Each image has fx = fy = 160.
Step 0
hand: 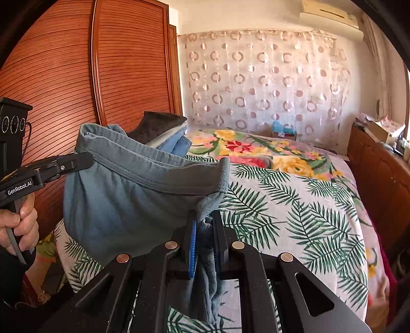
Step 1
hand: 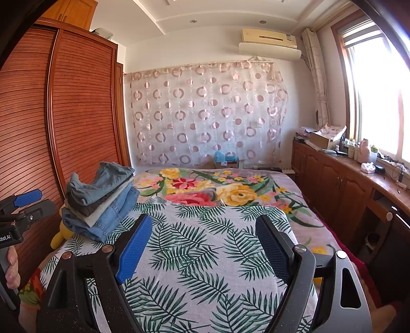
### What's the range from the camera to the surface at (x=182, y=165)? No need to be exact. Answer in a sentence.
In this image, the depth of the surface at (x=182, y=165) is roughly 2322 mm.

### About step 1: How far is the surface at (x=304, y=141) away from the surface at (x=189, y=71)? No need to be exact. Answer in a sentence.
The distance from the surface at (x=304, y=141) to the surface at (x=189, y=71) is 1748 mm.

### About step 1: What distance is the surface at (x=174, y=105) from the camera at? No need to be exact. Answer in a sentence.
The surface at (x=174, y=105) sits 2052 mm from the camera.

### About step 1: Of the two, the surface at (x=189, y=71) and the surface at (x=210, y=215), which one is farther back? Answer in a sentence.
Of the surface at (x=189, y=71) and the surface at (x=210, y=215), the one sitting further away is the surface at (x=189, y=71).

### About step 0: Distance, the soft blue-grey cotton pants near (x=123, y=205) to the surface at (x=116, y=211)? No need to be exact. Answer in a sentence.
The 3D distance between the soft blue-grey cotton pants near (x=123, y=205) and the surface at (x=116, y=211) comes to 11 mm.

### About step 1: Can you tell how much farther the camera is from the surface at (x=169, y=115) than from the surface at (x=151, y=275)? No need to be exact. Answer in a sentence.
Along the optical axis, the surface at (x=169, y=115) is offset behind the surface at (x=151, y=275) by 1879 mm.

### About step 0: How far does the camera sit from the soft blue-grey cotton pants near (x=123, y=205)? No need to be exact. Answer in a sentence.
Along the camera's viewing axis, the soft blue-grey cotton pants near (x=123, y=205) are 149 mm out.

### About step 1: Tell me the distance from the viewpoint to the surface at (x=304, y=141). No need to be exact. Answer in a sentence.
The range from the camera to the surface at (x=304, y=141) is 1701 mm.

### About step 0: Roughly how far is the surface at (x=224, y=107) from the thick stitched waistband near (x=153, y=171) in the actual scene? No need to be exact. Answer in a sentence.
distance from the surface at (x=224, y=107) to the thick stitched waistband near (x=153, y=171) is roughly 2062 mm

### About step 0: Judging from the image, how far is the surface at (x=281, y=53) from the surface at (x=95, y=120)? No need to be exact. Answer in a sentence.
Measured point to point, the surface at (x=281, y=53) and the surface at (x=95, y=120) are 1965 mm apart.

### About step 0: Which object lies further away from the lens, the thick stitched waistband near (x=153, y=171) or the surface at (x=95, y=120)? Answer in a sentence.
From the camera's viewpoint, the farther of the thick stitched waistband near (x=153, y=171) and the surface at (x=95, y=120) is the surface at (x=95, y=120).

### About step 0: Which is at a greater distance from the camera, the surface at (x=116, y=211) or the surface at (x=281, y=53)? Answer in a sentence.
Comparing the surface at (x=281, y=53) and the surface at (x=116, y=211), the more distant object is the surface at (x=281, y=53).

